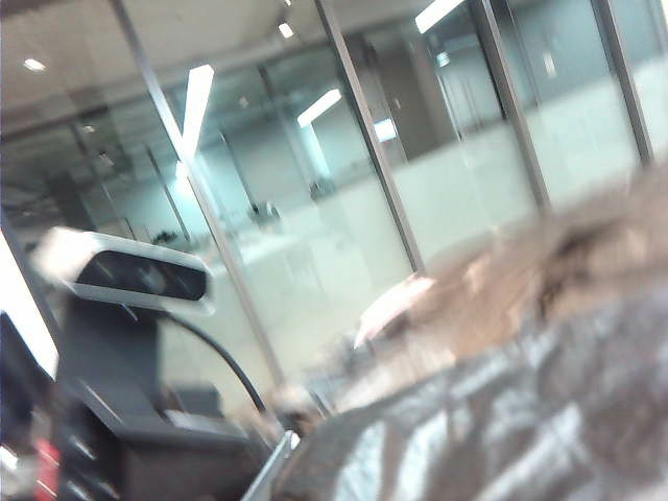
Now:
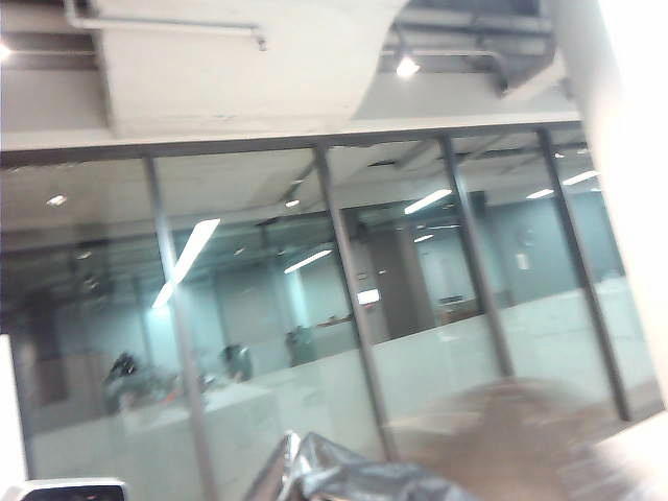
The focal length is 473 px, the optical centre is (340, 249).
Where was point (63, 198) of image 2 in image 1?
[41, 61]
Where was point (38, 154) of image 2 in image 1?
out of view
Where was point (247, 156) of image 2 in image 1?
out of view
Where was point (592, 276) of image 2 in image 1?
[629, 62]
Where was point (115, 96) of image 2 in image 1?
out of view
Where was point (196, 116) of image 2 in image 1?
out of view
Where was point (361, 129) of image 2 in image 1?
out of view
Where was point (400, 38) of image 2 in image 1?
out of view
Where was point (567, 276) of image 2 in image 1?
[601, 66]
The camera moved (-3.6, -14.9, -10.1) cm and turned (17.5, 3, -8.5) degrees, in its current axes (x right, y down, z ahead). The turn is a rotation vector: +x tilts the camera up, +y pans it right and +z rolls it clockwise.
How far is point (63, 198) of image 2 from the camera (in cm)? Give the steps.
Same point in image 1: (41, 61)
Lens distortion: small
Without the rotation = (41, 61) rotated by (-17.5, -3, 8.5) degrees = (51, 170)
Shift in y = 170 - 198 = -28 px
Pixels from centre = 170 - 249 = -79 px
Depth = (focal length * move down - pixels from centre * move ahead) / shift = (473 * (-14.9) - (-79) * (-10.1)) / (-28) = (-7047.7 - 797.9) / (-28) = -7845.6 / (-28) = 280.2 cm
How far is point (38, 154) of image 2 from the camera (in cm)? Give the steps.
Same point in image 1: out of view, so can't triangulate
Depth ~ 236.7 cm
